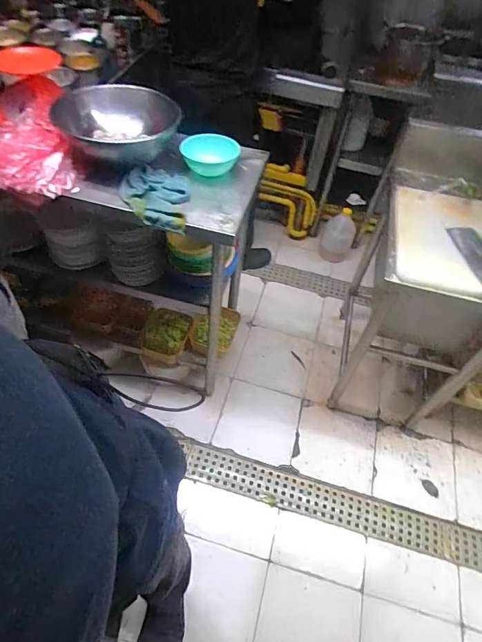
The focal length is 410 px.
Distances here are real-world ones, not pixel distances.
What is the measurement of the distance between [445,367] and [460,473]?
1.687 ft

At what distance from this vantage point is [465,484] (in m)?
1.473

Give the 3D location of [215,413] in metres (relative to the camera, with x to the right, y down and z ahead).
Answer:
(-0.099, 0.351, 1.556)

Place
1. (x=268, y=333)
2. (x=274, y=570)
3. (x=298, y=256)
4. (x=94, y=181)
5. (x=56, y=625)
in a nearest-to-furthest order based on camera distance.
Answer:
(x=56, y=625), (x=94, y=181), (x=274, y=570), (x=268, y=333), (x=298, y=256)

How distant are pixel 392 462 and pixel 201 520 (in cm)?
71.8

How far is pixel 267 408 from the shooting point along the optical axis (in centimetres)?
161.0

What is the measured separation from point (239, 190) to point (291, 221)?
1158mm

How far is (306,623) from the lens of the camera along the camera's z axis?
118.4 centimetres

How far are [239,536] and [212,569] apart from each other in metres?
0.123

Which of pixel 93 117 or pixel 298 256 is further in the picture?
pixel 298 256

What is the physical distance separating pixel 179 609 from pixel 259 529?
34.3 cm

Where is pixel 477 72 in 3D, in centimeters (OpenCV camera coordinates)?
(95.0, -99.7, 163.9)

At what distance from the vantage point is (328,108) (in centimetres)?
172.0

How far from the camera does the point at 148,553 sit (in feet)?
1.781

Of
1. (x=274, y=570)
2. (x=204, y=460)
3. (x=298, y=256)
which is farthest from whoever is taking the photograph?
(x=298, y=256)

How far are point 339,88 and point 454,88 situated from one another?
1.588 feet

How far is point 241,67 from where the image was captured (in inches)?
61.80

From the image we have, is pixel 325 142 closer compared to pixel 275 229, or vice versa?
pixel 325 142

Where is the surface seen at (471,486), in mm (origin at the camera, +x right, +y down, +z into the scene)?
(832, 597, 1473)

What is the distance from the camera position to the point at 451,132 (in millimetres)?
1211

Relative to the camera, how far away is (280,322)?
1.859 m

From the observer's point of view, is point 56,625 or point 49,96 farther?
point 49,96

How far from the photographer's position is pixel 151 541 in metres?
0.544
